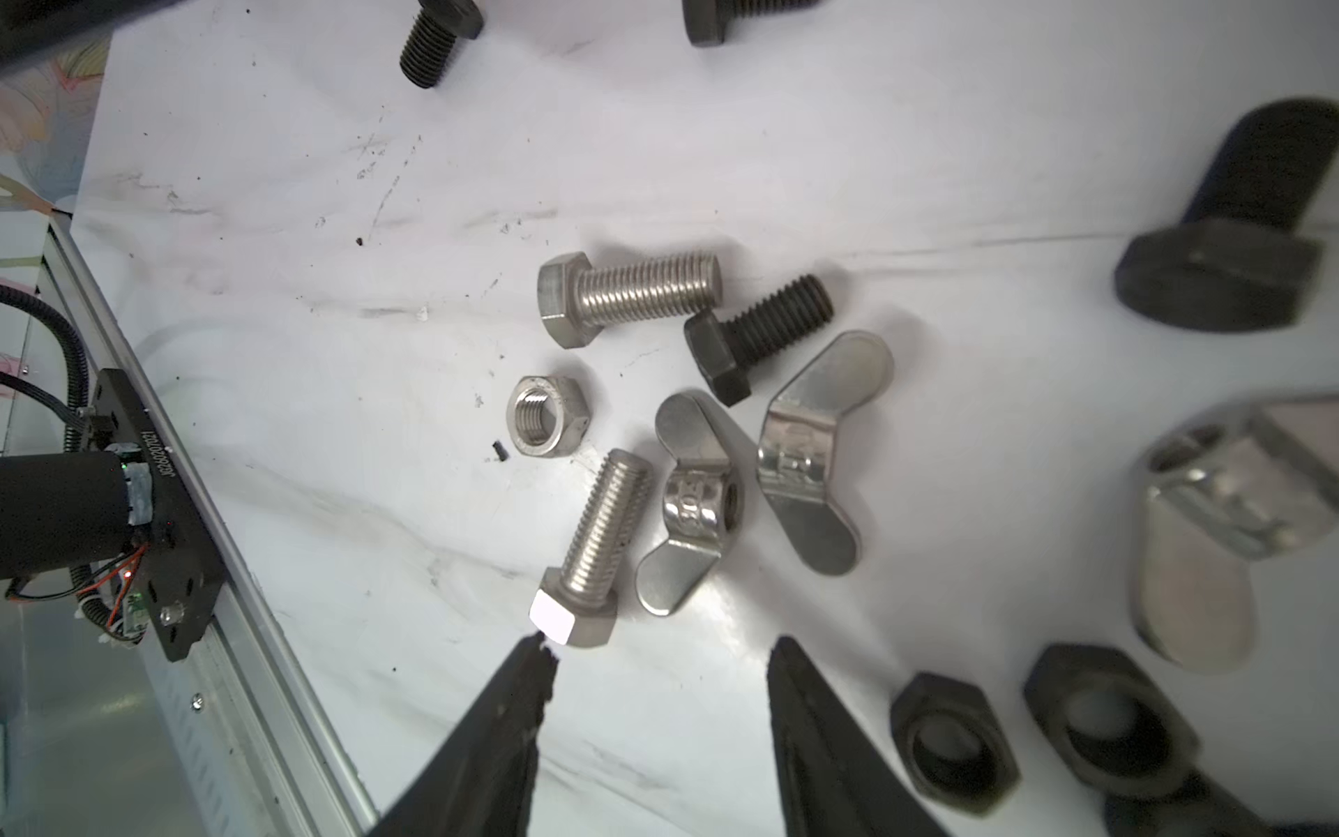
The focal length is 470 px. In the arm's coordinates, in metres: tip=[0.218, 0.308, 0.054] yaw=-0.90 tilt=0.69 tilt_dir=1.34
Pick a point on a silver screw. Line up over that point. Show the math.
Silver screw: at (590, 552)
Going straight down, the gripper lands at: (715, 592)
Error right in the image ≈ -0.030 m
Error up in the image ≈ 0.011 m
Image right, in the arm's axes = (cos(yaw), sin(yaw)) = (cos(-0.90), sin(-0.90)) = (0.622, -0.783)
Image up, in the arm's axes = (-sin(yaw), cos(yaw)) = (0.783, 0.622)
Move = error right * image right + error up * image up = -0.030 * (0.622, -0.783) + 0.011 * (0.783, 0.622) = (-0.010, 0.030) m
Target = tip + move = (0.218, 0.308) + (-0.010, 0.030) = (0.208, 0.338) m
Distance to move = sqrt((-0.010)^2 + 0.030^2) = 0.032 m
Lined up before moving (within 0.02 m)? 0.032 >= 0.02, so no
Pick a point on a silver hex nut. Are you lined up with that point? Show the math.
Silver hex nut: at (545, 426)
Going straight down, the gripper lands at: (715, 592)
Error right in the image ≈ -0.054 m
Error up in the image ≈ 0.044 m
Image right, in the arm's axes = (cos(yaw), sin(yaw)) = (cos(-0.90), sin(-0.90)) = (0.622, -0.783)
Image up, in the arm's axes = (-sin(yaw), cos(yaw)) = (0.783, 0.622)
Move = error right * image right + error up * image up = -0.054 * (0.622, -0.783) + 0.044 * (0.783, 0.622) = (0.001, 0.070) m
Target = tip + move = (0.218, 0.308) + (0.001, 0.070) = (0.219, 0.378) m
Distance to move = sqrt(0.001^2 + 0.070^2) = 0.070 m
Lined up (within 0.02 m)? 0.070 >= 0.02, so no
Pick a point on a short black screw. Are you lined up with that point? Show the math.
Short black screw: at (761, 330)
Going straight down, the gripper lands at: (715, 592)
Error right in the image ≈ 0.019 m
Error up in the image ≈ 0.066 m
Image right, in the arm's axes = (cos(yaw), sin(yaw)) = (cos(-0.90), sin(-0.90)) = (0.622, -0.783)
Image up, in the arm's axes = (-sin(yaw), cos(yaw)) = (0.783, 0.622)
Move = error right * image right + error up * image up = 0.019 * (0.622, -0.783) + 0.066 * (0.783, 0.622) = (0.063, 0.026) m
Target = tip + move = (0.218, 0.308) + (0.063, 0.026) = (0.281, 0.334) m
Distance to move = sqrt(0.063^2 + 0.026^2) = 0.068 m
Lined up (within 0.02 m)? 0.068 >= 0.02, so no
